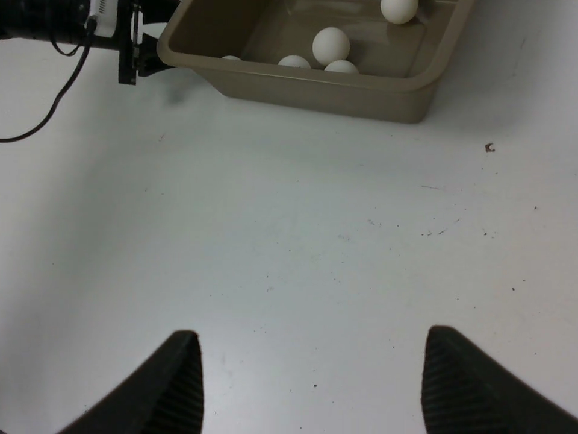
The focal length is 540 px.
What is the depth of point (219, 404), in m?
0.462
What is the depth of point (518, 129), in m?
0.502
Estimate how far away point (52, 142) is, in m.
0.689
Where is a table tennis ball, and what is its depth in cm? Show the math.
Position in the image: (330, 43)
Endpoints: (313, 51), (348, 38)
Apparent span = sqrt((348 - 313)^2 + (51 - 38)^2) = 37 px
Real span ≈ 4.0 cm
Distance = focal length * real span / apparent span = 540 * 4.0 / 37 = 58.4 cm
